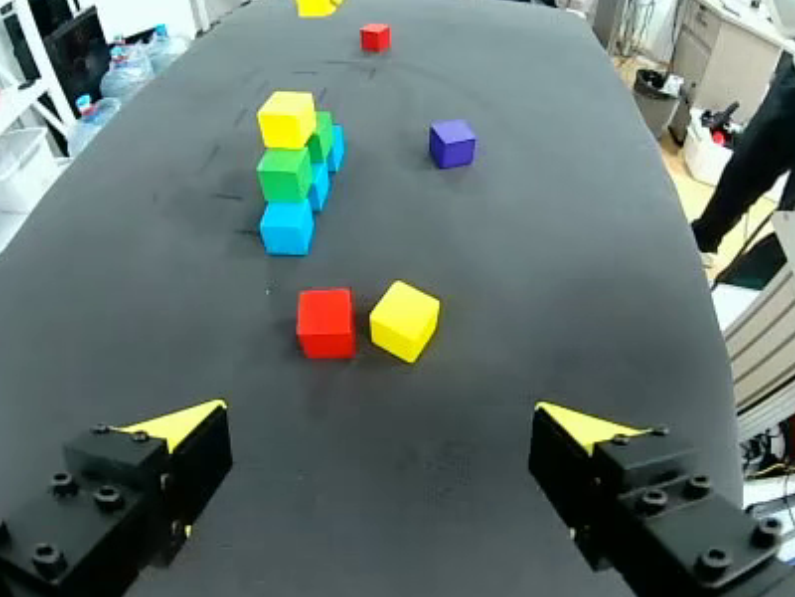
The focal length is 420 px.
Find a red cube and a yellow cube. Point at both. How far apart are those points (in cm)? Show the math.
Red cube: pixel (326, 327), depth: about 23.5 cm
Yellow cube: pixel (402, 321), depth: about 23.5 cm
Offset across the image: about 4.3 cm
Depth offset = 23.5 - 23.5 = 0.0 cm
Total distance = sqrt(offset across the image^2 + depth offset^2) = sqrt(4.3^2 + 0.0^2) = 4.3 cm
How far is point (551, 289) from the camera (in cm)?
27.7
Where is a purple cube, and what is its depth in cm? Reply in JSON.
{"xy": [450, 136], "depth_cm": 34.4}
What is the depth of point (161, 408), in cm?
23.0
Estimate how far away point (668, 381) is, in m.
0.224
